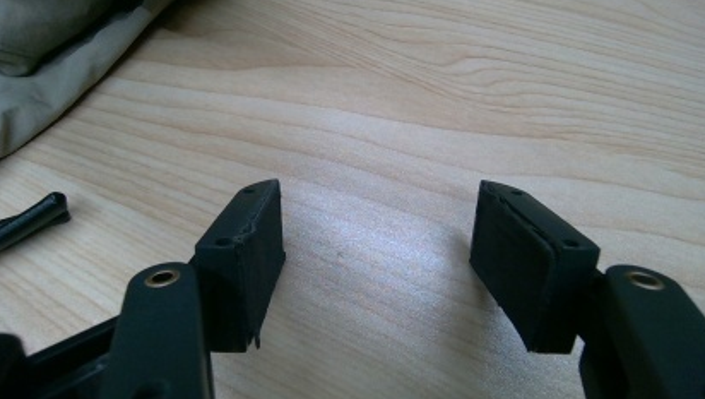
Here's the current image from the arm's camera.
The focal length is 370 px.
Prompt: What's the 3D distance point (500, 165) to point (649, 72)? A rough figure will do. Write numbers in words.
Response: Nine centimetres.

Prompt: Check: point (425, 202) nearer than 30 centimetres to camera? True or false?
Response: True.

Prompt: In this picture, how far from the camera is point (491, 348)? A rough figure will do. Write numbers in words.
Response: Eleven centimetres.

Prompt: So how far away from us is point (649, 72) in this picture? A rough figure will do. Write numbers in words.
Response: Sixteen centimetres.

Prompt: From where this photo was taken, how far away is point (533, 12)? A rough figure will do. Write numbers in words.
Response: Seventeen centimetres.

